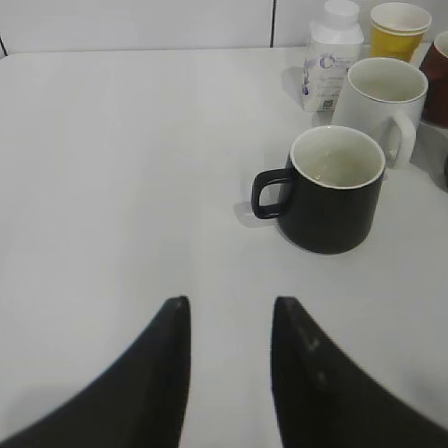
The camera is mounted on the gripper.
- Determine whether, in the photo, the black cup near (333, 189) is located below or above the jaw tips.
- Above.
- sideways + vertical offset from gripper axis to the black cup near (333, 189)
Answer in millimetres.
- 88 millimetres right, then 43 millimetres down.
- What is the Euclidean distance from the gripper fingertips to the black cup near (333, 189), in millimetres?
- 271 millimetres.
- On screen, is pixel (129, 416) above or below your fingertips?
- Below.
